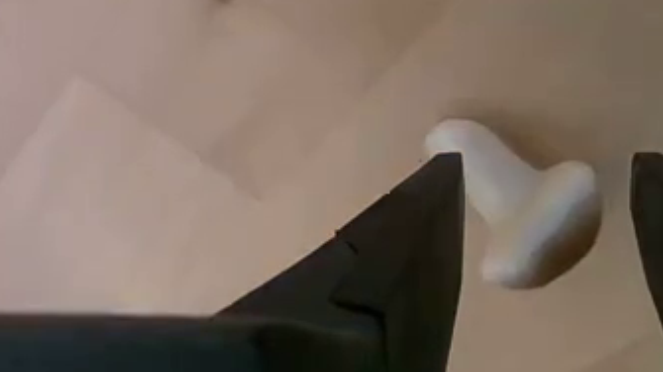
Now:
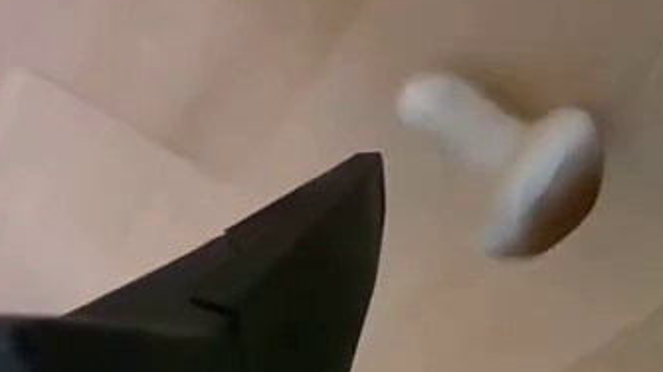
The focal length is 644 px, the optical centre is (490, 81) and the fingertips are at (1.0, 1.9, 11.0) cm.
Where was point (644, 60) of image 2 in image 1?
[643, 125]
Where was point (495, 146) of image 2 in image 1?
[512, 188]
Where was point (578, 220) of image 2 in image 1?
[579, 261]
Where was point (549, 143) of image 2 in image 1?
[560, 191]
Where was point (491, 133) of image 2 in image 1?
[509, 176]
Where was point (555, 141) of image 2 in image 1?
[565, 190]
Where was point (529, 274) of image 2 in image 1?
[523, 304]
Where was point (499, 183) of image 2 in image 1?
[515, 221]
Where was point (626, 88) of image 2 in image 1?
[623, 146]
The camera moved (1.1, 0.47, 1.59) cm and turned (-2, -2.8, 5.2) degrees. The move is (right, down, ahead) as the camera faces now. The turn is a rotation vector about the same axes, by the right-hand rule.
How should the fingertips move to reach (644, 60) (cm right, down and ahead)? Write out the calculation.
Same point in image 1: (643, 125)
Lens distortion: small
Without the rotation = (643, 125) rotated by (2, 2.8, -5.2) degrees = (679, 87)
Disparity in x = 679 - 644 = 35 px
Pixels from centre = 679 - 490 = 189 px
Depth = (focal length * move right - pixels from centre * move ahead) / disparity = (644 * 1.1 - 189 * 1.59) / 35 = (708.4 - 300.51) / 35 = 407.89 / 35 = 11.7 cm
Right of the camera = (x - centre x) * depth / focal length = (644 - 490) * 11.7 / 644 = 2.8 cm
Down from the camera = (y - centre y) * depth / focal length = (60 - 81) * 11.7 / 644 = -0.4 cm
From the fingertips = (right, down, depth) - fingertips = (2.8, -0.4, 11.7) - (1.0, 1.9, 11.0) = (1.8, -2.3, 0.7) cm
Is that point where the fingertips would close? no
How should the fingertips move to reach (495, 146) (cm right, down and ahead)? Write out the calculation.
Same point in image 1: (512, 188)
Lens distortion: small
Without the rotation = (512, 188) rotated by (2, 2.8, -5.2) degrees = (552, 162)
Disparity in x = 552 - 495 = 57 px
Pixels from centre = 552 - 490 = 62 px
Depth = (focal length * move right - pixels from centre * move ahead) / disparity = (644 * 1.1 - 62 * 1.59) / 57 = (708.4 - 98.58) / 57 = 609.82 / 57 = 10.7 cm
Right of the camera = (x - centre x) * depth / focal length = (495 - 490) * 10.7 / 644 = 0.1 cm
Down from the camera = (y - centre y) * depth / focal length = (146 - 81) * 10.7 / 644 = 1.1 cm
From the fingertips = (right, down, depth) - fingertips = (0.1, 1.1, 10.7) - (1.0, 1.9, 11.0) = (-0.9, -0.8, -0.3) cm
Is that point where the fingertips would close? yes
